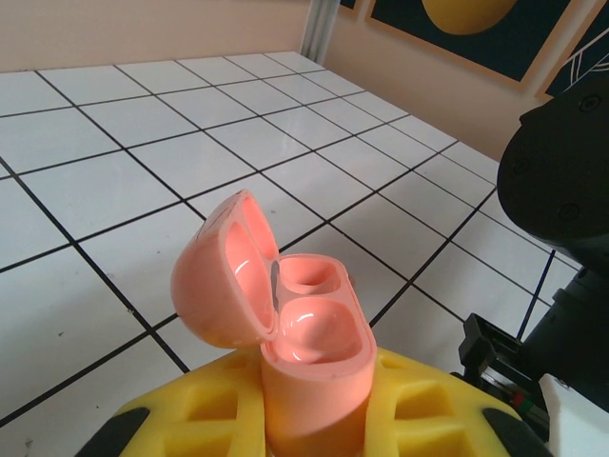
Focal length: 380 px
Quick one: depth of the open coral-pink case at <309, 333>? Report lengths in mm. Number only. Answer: 76
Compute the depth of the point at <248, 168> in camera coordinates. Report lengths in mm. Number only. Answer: 421
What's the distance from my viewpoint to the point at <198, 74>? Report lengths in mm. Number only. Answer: 578
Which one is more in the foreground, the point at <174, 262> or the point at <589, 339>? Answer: point at <589, 339>
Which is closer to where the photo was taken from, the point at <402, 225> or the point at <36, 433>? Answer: point at <36, 433>
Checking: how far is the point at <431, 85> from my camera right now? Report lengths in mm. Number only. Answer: 706
